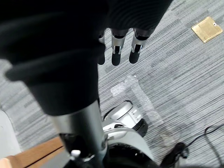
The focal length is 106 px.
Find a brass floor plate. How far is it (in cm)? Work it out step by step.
Position in the image: (206, 28)
Endpoints: (197, 35), (216, 23)
Size in the image = sqrt((216 - 197)^2 + (35 - 23)^2) = 22 px
Actual size: about 12.8 cm
Distance from the camera = focal length * actual size / size in the image = 106 * 12.8 / 22 = 61.7 cm
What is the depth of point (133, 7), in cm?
6.5
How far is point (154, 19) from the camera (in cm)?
7.7
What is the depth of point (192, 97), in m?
0.61
